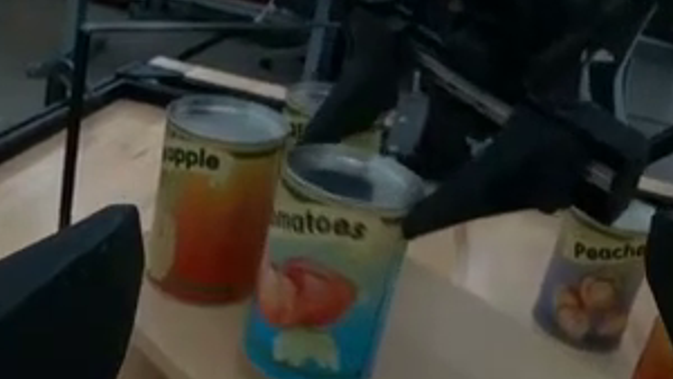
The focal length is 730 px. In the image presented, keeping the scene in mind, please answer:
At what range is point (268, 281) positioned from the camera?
1.136 ft

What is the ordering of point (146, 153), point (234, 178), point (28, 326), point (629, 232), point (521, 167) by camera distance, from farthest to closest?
point (146, 153)
point (629, 232)
point (234, 178)
point (521, 167)
point (28, 326)

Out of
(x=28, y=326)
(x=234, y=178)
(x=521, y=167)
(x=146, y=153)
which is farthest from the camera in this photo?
(x=146, y=153)

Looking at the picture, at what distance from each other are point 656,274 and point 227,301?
1.058 ft

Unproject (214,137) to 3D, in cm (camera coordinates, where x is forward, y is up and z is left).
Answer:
(37.2, 2.7, 6.3)

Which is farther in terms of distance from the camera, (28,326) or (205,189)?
(205,189)

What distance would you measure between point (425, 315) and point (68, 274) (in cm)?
37.7

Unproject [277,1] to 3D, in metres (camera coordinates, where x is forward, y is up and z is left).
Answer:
(3.514, 0.929, 0.293)

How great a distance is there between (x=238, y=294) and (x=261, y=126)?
0.313 ft

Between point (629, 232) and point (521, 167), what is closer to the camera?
point (521, 167)

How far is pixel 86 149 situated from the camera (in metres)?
0.673

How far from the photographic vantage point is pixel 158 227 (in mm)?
403

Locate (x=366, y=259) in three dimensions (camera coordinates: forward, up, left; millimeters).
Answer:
(330, -31, -14)

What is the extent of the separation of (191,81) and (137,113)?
118 mm

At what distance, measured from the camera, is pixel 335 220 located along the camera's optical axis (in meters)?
0.324

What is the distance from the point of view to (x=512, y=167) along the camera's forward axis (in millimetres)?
320

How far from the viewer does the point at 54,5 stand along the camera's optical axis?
4472 mm

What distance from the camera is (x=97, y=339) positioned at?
92mm

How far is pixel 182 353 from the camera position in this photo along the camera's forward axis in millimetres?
366

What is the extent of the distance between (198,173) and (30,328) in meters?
0.307

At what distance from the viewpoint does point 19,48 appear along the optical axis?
358.8 cm

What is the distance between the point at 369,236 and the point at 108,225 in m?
0.235

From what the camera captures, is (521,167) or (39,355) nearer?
(39,355)
